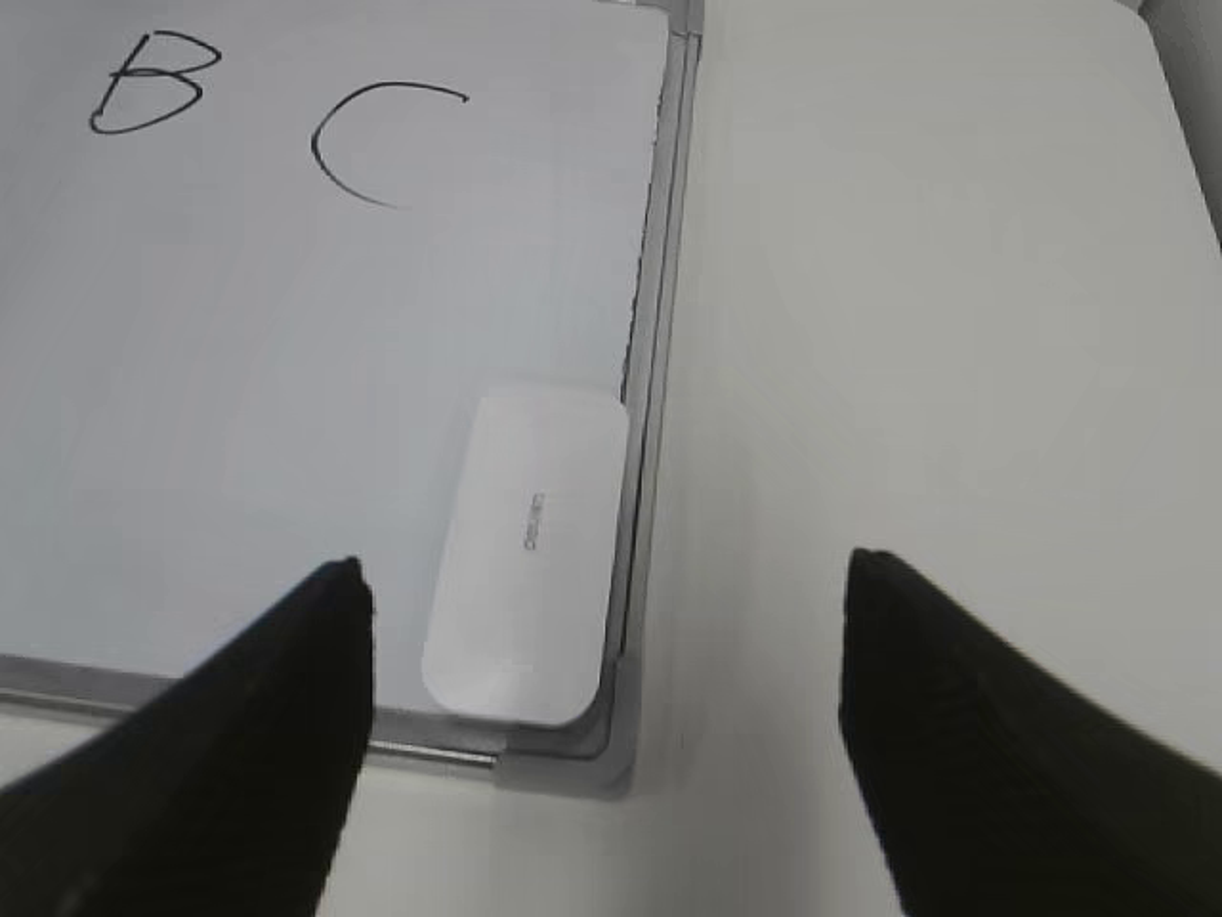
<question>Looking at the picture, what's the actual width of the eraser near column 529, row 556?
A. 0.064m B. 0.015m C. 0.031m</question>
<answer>A.</answer>
